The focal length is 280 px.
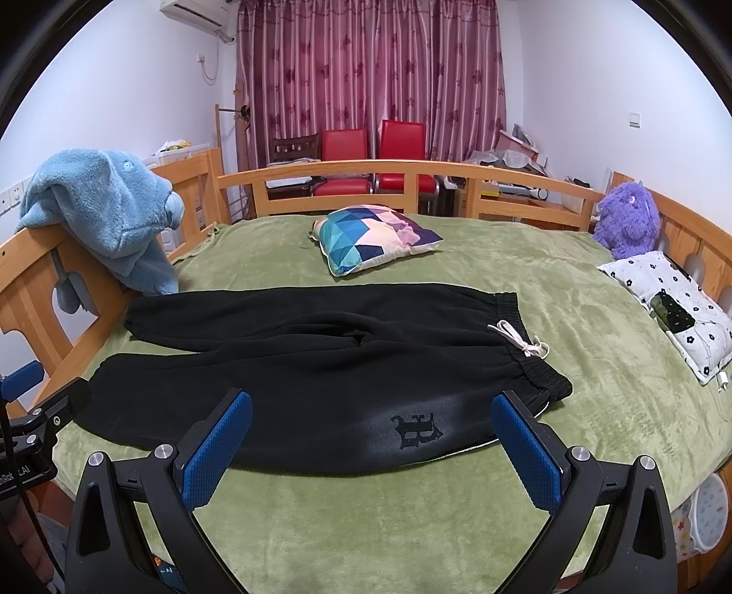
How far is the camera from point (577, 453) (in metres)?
0.063

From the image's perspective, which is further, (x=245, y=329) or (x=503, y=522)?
(x=245, y=329)

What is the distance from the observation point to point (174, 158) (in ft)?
3.782

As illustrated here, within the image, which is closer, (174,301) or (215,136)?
(174,301)

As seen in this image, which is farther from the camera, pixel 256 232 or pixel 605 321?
pixel 256 232

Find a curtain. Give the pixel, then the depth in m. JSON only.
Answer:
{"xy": [370, 77], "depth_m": 1.773}

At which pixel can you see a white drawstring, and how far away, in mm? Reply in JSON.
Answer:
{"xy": [517, 341], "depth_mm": 489}

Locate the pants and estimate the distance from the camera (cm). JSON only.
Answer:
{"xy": [320, 365], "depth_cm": 45.7}

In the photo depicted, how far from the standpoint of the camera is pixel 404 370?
454mm

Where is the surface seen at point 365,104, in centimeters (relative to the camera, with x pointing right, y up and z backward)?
(-5.3, 173.4, -192.0)

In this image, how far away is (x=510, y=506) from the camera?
266 millimetres

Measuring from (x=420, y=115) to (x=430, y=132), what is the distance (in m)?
0.181

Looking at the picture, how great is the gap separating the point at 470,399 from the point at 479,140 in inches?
99.83

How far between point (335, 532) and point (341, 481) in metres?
0.073

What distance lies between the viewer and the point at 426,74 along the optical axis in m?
1.739

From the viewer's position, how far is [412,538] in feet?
0.813

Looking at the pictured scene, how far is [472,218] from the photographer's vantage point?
1.150 meters

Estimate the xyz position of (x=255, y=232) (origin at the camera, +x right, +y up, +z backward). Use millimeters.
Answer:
(-471, 316, -1053)

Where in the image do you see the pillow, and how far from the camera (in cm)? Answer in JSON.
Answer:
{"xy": [375, 238], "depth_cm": 77.8}

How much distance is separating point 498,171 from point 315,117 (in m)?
1.770

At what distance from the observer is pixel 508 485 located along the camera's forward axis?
0.961 ft
